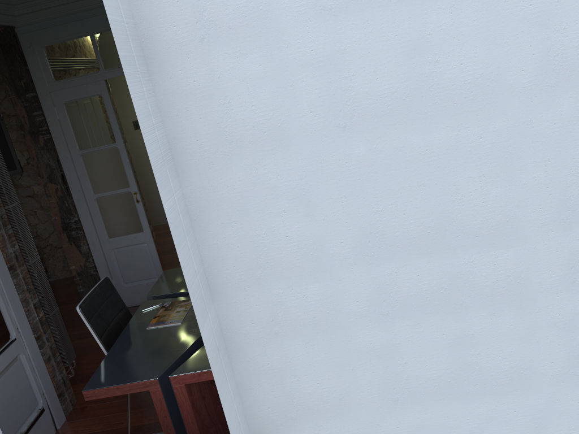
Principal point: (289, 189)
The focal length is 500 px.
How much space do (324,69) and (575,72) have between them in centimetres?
75

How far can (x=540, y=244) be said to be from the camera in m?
1.64

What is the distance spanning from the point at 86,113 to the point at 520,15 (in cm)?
396

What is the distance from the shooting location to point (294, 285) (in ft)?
5.63

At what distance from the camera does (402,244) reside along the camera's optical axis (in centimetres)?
166

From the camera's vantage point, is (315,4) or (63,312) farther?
(63,312)

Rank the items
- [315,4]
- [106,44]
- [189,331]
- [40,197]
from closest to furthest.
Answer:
[315,4] < [189,331] < [106,44] < [40,197]

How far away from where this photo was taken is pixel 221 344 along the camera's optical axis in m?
1.74

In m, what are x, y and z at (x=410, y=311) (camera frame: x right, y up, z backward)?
(0.42, -0.42, -1.72)

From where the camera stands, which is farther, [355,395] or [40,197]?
[40,197]

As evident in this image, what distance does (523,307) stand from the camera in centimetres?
170

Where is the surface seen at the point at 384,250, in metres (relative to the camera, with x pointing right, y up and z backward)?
(0.32, -0.21, -1.67)

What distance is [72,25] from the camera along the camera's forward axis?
4300 millimetres

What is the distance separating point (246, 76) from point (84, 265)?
13.2 feet

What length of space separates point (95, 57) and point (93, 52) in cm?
5

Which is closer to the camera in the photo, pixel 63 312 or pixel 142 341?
pixel 142 341

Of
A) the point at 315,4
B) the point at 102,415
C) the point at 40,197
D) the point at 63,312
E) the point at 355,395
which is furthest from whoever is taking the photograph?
the point at 40,197

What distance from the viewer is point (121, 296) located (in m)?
4.97

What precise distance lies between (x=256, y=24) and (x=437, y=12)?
535 mm

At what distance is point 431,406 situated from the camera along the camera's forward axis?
1819mm

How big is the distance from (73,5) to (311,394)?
12.5 ft

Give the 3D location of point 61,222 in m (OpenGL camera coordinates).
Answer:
(-2.18, -0.33, -4.81)

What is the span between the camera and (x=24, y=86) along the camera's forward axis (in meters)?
4.48
